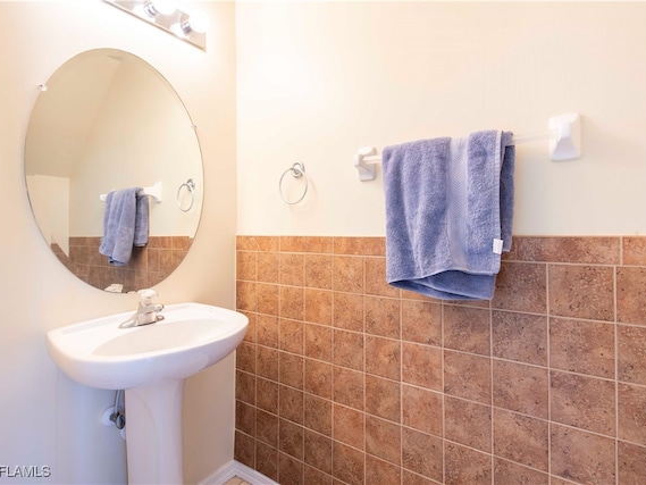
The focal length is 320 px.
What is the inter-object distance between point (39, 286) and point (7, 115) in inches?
20.6

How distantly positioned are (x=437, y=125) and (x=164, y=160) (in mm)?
1086

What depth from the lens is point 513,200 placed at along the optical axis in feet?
2.79

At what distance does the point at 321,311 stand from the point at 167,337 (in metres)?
0.58

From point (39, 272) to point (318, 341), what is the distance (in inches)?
37.9

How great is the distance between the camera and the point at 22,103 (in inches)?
39.9

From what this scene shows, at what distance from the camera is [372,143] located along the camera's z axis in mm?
1164

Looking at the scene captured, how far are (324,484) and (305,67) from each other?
1.72 metres

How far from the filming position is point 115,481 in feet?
3.95

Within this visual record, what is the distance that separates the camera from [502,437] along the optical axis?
91 centimetres

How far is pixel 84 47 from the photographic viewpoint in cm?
113

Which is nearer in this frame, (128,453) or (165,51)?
(128,453)

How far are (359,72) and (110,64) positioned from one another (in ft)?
3.01

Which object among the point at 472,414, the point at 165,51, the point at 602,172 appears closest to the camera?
the point at 602,172

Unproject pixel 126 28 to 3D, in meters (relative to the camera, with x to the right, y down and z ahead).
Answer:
(-0.74, -0.81, 1.24)

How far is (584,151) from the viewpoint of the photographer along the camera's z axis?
2.64 ft

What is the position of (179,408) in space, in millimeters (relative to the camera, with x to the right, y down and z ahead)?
(-503, 587, 1146)

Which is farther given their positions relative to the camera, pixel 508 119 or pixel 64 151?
pixel 64 151

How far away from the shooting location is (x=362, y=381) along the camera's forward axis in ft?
3.86

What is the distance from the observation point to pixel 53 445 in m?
1.06

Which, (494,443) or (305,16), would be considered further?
(305,16)

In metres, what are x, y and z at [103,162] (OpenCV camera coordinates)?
(-0.80, -0.29, 1.20)

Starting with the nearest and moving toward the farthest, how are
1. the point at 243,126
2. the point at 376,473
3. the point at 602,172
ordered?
the point at 602,172 → the point at 376,473 → the point at 243,126
